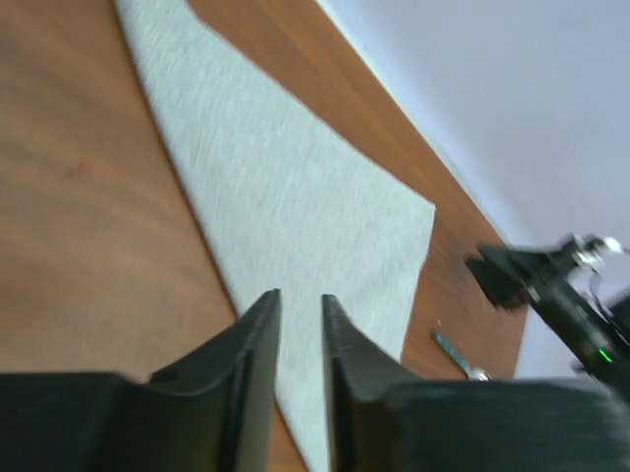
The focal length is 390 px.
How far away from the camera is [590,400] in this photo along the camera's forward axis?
0.137 ft

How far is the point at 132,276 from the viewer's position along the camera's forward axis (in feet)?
0.971

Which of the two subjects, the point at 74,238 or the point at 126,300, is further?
the point at 126,300

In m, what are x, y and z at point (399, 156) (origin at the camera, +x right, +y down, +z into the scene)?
(0.106, -0.112, 0.523)

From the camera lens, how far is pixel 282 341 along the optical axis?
0.096m

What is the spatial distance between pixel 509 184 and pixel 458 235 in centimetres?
12.3

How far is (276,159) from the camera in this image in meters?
0.385

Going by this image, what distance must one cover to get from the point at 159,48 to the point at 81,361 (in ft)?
0.810

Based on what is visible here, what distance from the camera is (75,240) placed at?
0.885 feet

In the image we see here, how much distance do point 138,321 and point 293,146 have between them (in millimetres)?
222

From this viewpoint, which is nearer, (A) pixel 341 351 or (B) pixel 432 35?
(A) pixel 341 351

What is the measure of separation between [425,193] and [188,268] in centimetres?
37.2

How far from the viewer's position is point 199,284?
0.332m

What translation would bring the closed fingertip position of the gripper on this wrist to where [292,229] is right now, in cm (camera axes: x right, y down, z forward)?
(-2.1, -3.4, 25.1)

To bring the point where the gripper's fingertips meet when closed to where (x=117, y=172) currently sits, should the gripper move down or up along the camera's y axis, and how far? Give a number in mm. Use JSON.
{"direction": "up", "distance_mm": 75}

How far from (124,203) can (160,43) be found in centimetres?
13.2

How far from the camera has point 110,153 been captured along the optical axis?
0.284 metres

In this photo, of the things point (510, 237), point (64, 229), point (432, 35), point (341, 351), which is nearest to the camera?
point (341, 351)

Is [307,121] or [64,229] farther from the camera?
[307,121]

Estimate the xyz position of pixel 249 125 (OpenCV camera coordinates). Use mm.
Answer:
(-68, -108, 363)

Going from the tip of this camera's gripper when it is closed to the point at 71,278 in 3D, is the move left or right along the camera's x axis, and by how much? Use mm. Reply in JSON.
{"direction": "left", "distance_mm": 169}

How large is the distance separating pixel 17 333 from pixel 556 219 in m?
0.758

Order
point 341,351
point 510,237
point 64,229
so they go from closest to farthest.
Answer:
point 341,351 < point 64,229 < point 510,237

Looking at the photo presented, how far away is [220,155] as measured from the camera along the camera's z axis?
0.343 meters

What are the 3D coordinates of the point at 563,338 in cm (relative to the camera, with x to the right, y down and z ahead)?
(31.2, 12.8, 48.8)

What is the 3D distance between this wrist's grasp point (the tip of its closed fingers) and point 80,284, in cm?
20.6

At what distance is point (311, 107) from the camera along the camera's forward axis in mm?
415
